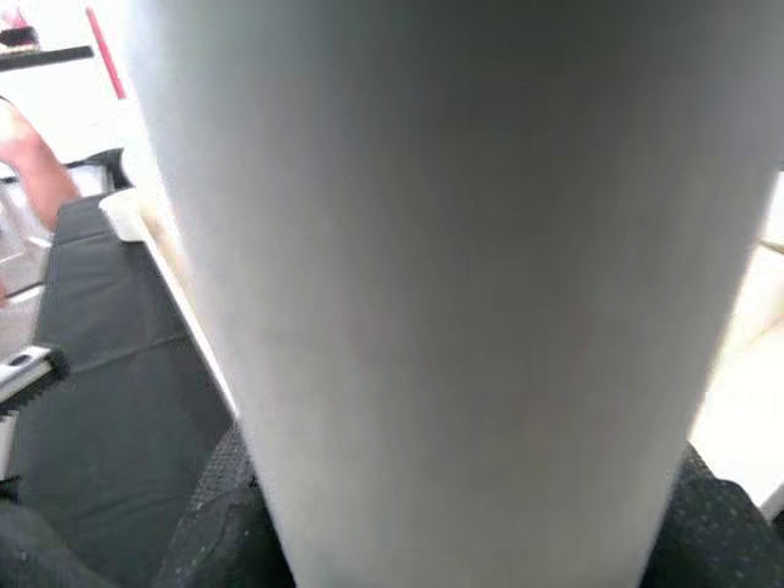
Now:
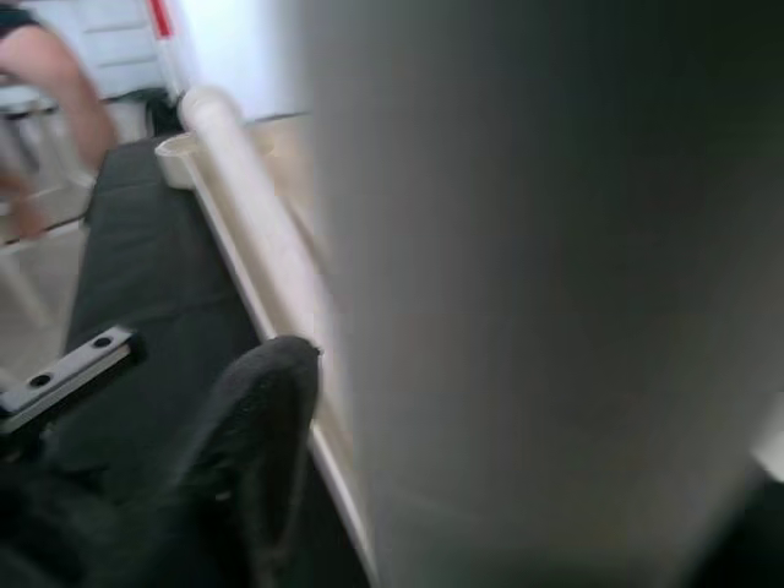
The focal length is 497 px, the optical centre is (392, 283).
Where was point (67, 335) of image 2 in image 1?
hidden
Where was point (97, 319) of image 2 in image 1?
hidden
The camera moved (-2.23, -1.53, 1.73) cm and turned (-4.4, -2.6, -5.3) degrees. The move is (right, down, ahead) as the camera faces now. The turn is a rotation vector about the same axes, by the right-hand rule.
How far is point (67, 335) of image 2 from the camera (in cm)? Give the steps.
In image 1: hidden, so can't triangulate
Estimated depth ≈ 35.0 cm
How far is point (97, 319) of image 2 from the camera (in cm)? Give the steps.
In image 1: hidden, so can't triangulate
Estimated depth ≈ 36.4 cm
